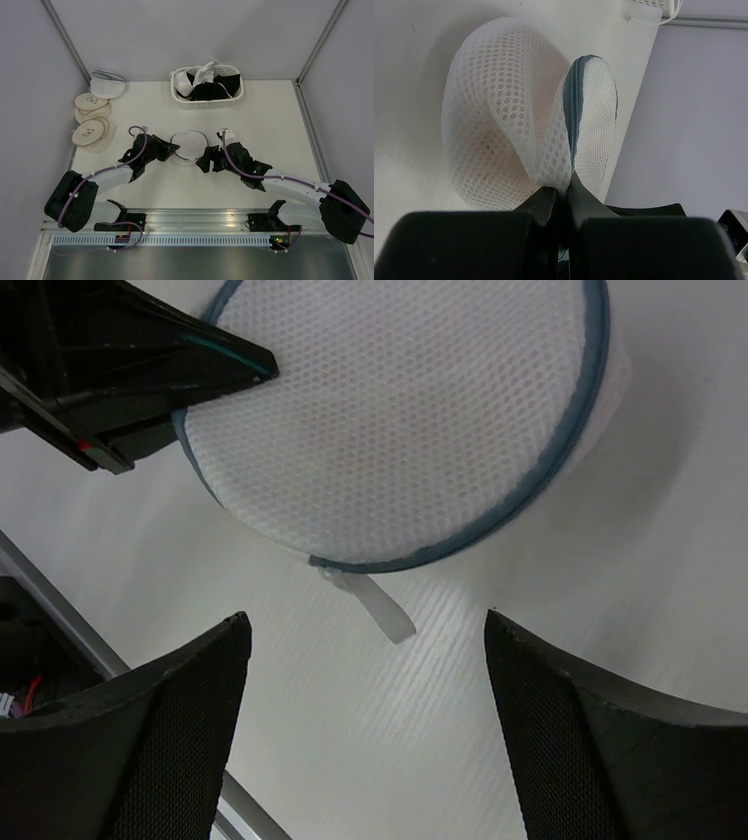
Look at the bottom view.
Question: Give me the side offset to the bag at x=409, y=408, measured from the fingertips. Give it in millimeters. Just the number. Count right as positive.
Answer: +16

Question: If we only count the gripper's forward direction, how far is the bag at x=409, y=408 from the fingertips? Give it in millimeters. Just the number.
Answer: 67

